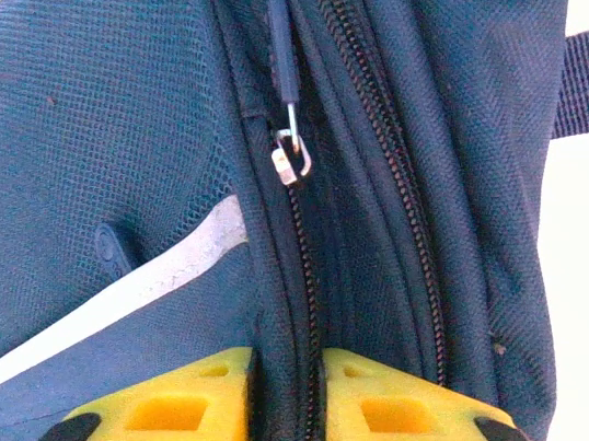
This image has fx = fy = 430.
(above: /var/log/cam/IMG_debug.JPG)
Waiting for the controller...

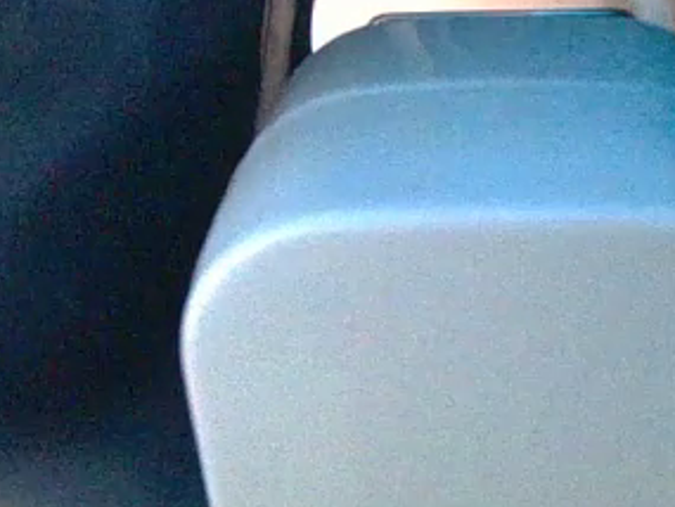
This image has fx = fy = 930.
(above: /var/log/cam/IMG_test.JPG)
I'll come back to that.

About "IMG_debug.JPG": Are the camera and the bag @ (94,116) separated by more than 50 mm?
Yes

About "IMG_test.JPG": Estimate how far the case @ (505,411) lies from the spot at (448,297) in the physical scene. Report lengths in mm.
7 mm

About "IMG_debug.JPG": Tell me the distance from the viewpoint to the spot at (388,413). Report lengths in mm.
71 mm

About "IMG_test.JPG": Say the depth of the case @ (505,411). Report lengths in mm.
47 mm

